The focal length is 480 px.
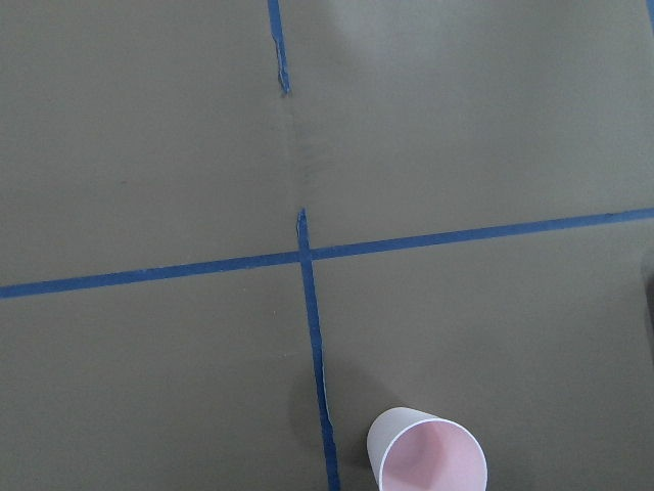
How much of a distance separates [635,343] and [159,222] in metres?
0.453

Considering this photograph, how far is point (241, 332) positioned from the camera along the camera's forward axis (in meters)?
0.403

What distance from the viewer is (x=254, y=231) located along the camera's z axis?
1.356 ft

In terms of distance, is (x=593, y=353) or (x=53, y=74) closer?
(x=53, y=74)

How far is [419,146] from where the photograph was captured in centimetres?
44.3

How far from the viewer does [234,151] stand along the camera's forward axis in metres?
0.419

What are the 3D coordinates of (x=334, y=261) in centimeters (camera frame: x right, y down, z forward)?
(0.6, 1.1, 42.0)

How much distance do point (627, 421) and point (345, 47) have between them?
1.442 ft

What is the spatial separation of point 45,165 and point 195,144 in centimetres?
12.5

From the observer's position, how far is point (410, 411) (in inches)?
15.56

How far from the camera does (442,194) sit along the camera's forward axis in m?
0.441

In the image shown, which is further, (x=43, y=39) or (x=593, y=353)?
(x=593, y=353)

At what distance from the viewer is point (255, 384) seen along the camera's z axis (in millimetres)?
400

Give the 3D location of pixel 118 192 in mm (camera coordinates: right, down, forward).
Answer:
(-178, -47, 404)

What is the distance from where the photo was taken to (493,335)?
433 millimetres

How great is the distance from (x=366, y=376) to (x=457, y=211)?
172 mm

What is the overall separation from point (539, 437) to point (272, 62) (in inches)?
16.45

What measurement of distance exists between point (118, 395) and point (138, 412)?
0.022 metres

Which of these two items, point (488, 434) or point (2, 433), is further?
point (488, 434)

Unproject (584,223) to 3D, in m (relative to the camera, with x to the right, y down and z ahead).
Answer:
(0.246, -0.024, 0.456)

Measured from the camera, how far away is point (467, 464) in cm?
36.9
